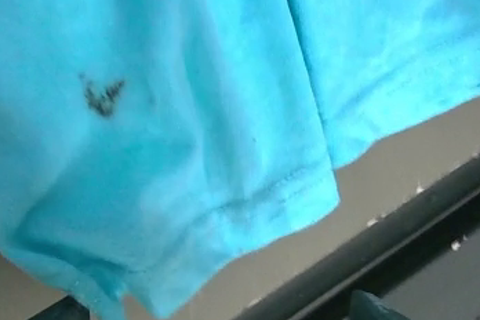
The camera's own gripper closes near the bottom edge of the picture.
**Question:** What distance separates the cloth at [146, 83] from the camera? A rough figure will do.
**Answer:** Approx. 5 inches

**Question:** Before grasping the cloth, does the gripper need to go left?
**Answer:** Yes

